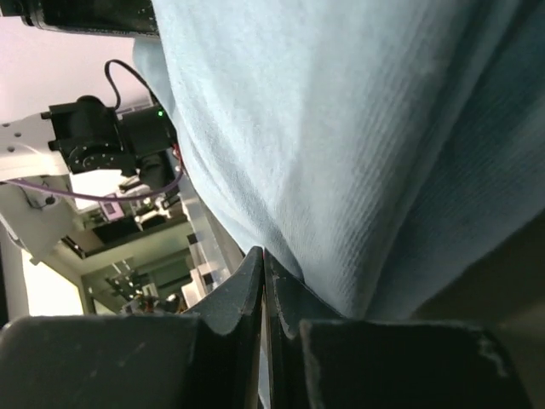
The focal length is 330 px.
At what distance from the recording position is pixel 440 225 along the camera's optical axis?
0.253 ft

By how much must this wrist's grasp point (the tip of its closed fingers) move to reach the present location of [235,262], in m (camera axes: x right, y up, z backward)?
(-0.039, -0.043, -0.236)

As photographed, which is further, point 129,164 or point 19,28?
point 19,28

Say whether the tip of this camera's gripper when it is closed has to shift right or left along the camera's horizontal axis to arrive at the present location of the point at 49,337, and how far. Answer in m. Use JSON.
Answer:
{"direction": "left", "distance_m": 0.018}

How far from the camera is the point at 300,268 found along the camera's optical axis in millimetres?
119

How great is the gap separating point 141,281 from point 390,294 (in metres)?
5.49

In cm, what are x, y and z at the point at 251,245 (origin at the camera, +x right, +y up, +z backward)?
(-1.0, -1.8, -15.9)

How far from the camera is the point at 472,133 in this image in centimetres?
6.5

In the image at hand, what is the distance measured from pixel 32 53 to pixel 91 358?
0.79 m

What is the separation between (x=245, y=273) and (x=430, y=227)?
5.7 centimetres

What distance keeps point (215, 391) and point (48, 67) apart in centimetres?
80.7

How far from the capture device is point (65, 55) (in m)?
0.65

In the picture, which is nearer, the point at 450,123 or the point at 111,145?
the point at 450,123

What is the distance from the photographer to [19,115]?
0.70 m

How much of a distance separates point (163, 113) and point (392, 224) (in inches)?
17.39

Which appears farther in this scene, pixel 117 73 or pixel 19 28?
pixel 117 73

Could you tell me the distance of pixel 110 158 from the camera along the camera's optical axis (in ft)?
1.42

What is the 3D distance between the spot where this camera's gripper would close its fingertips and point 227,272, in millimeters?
329

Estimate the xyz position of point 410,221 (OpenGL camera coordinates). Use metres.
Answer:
(0.033, -0.003, -0.080)

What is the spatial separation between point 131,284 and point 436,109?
218.58 inches

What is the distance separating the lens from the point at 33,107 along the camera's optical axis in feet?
2.31

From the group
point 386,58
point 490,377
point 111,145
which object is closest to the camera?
point 490,377

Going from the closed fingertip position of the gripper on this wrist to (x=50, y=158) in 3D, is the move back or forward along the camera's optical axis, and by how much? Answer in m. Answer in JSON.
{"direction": "forward", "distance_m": 0.251}

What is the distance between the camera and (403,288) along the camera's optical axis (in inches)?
3.68

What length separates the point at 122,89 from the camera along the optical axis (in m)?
0.76

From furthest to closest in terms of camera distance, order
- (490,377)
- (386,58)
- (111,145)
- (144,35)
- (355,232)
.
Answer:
(111,145) > (144,35) > (355,232) > (386,58) > (490,377)

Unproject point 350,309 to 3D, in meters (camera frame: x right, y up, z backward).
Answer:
(0.022, -0.029, -0.096)
